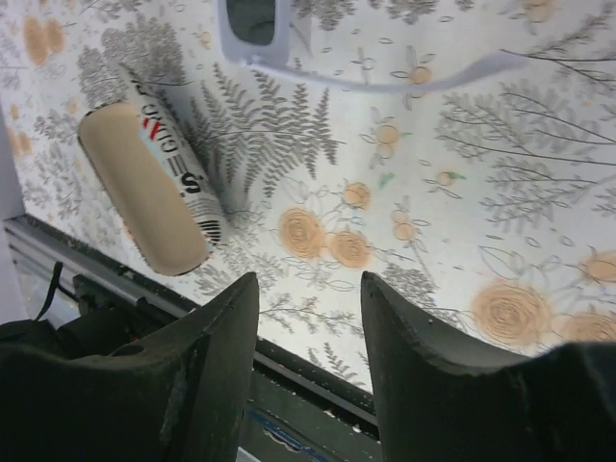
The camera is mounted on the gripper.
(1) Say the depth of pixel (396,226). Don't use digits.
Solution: Nine inches
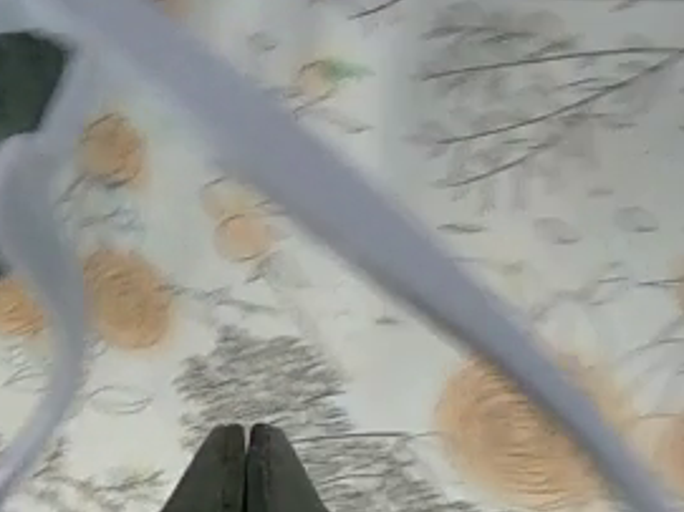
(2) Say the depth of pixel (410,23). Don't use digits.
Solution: Eight inches
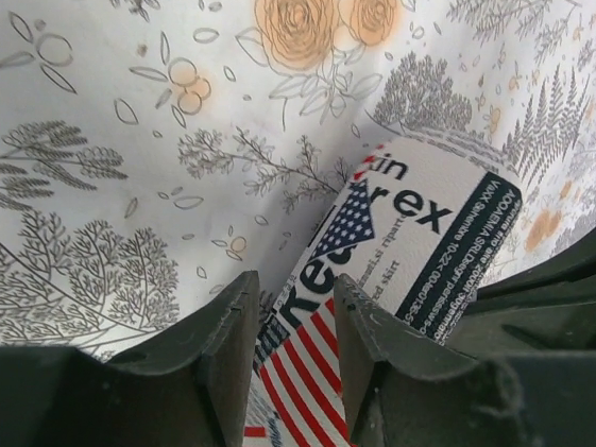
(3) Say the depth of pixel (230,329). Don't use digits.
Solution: Four inches
